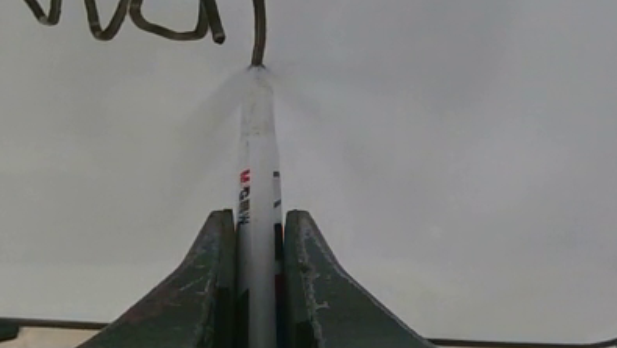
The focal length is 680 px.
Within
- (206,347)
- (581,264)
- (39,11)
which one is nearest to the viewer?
(206,347)

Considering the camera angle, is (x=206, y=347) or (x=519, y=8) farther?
(x=519, y=8)

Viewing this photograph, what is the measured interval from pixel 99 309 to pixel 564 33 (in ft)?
0.69

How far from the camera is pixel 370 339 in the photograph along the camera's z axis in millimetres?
79

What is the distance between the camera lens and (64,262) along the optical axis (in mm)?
253

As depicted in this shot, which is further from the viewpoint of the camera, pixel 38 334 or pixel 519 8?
pixel 38 334

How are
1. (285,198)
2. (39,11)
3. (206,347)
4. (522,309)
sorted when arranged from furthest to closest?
(522,309)
(285,198)
(39,11)
(206,347)

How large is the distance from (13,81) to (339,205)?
11.0 cm

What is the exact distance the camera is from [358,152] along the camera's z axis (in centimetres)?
20.9

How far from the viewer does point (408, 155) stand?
0.21 meters

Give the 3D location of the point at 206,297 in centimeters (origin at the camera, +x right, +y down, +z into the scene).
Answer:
(-1.4, 1.6, 9.0)

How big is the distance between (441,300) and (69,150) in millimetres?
166

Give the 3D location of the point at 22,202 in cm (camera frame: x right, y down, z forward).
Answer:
(-9.5, 0.9, 22.2)

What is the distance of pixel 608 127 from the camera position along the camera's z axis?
0.674 feet

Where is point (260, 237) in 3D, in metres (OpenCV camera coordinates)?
(-0.008, 0.011, 0.116)

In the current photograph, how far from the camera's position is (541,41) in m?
0.18

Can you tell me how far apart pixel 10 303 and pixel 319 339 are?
237mm

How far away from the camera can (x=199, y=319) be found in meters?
0.08

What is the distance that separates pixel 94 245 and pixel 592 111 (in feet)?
0.57

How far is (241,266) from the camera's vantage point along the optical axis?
0.339 ft

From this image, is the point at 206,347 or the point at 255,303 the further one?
the point at 255,303

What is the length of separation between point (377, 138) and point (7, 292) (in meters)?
0.17

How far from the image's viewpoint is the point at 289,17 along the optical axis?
16.7 centimetres
